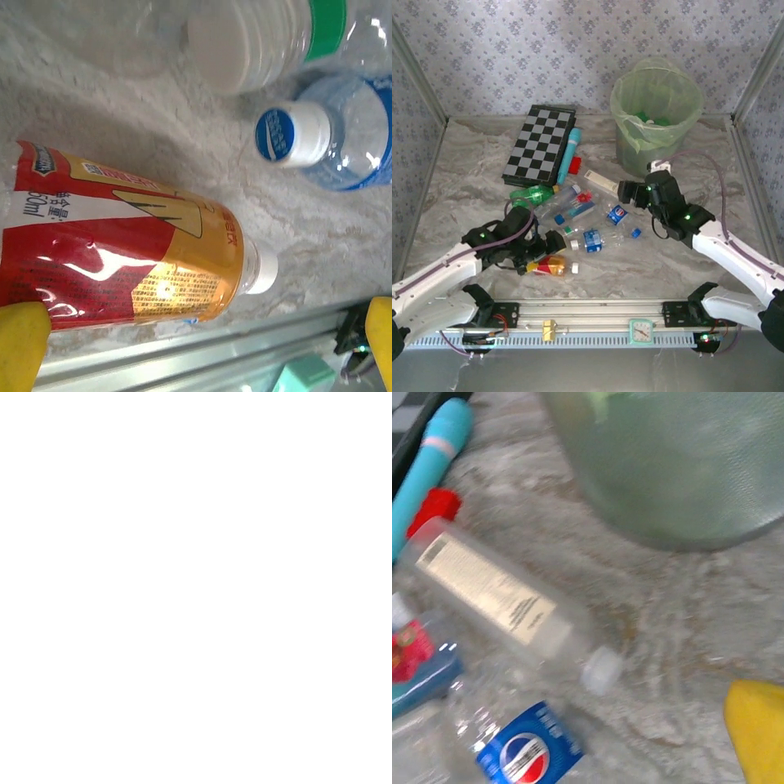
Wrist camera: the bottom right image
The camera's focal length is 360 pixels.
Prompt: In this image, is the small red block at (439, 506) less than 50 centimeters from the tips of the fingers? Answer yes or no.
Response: yes

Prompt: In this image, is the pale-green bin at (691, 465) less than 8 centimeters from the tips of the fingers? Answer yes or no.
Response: no

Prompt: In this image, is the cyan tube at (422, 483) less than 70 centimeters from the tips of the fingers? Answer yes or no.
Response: yes

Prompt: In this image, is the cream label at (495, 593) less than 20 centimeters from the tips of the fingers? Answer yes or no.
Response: yes

